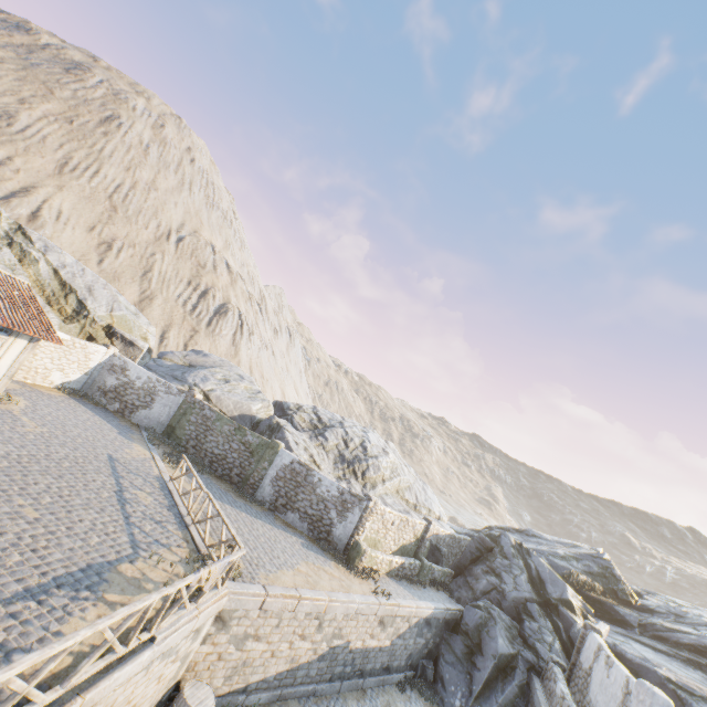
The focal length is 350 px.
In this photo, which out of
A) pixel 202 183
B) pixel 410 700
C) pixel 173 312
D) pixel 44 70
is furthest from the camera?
pixel 202 183

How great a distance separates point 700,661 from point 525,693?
37.0ft

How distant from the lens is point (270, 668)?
11.5 metres

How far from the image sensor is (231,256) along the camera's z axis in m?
75.2

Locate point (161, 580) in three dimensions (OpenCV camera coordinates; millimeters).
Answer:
(-4969, 5885, 9164)

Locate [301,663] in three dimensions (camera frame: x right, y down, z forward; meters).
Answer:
(-1.83, 10.81, 12.34)

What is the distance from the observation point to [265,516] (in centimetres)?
1758

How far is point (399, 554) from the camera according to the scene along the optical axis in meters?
20.5

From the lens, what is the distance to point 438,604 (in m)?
18.0

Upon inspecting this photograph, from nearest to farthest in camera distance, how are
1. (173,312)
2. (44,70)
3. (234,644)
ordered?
(234,644), (173,312), (44,70)

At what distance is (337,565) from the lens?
16.4 meters

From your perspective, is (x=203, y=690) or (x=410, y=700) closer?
(x=203, y=690)

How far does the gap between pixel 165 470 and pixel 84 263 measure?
3507cm

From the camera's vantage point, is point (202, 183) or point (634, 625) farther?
point (202, 183)

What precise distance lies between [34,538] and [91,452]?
6721 millimetres

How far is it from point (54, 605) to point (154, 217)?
6007cm

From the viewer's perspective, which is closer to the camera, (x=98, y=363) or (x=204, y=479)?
(x=204, y=479)

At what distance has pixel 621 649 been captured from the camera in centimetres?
1823

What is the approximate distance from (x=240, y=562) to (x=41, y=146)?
57.5 meters

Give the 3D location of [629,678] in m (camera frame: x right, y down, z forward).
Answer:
(8.98, 10.60, 11.52)

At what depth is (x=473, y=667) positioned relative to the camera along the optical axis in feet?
55.3

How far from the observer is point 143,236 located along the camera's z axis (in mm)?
50344

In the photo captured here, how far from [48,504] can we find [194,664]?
599 cm
